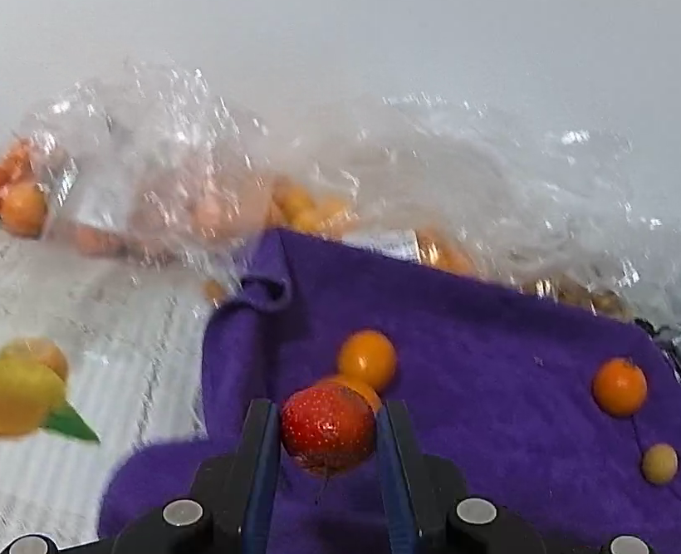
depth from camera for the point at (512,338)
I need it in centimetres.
36.6 centimeters from the camera.

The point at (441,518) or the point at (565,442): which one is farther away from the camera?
Farther: the point at (565,442)

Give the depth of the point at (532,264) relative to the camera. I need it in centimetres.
About 38.7 centimeters.

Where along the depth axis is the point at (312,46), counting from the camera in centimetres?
About 38.8 centimeters.

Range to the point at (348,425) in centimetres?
Roughly 11.0 centimeters from the viewpoint.

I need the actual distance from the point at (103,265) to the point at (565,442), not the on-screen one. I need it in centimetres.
I get 31.2 centimeters.

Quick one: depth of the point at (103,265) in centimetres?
29.7 centimeters from the camera.

